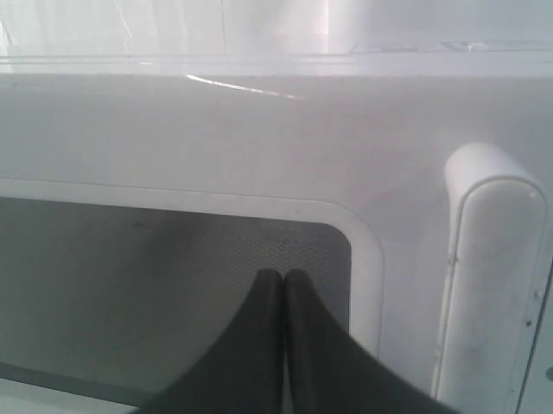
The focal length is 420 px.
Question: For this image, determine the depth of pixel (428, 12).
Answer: Around 50.0cm.

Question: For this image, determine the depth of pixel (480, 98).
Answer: Around 12.8cm.

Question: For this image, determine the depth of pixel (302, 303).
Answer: Around 9.6cm.

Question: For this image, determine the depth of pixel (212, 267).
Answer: Around 18.6cm.

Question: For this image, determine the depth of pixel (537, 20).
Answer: Around 47.7cm.

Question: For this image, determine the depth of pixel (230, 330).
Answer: Around 8.3cm.

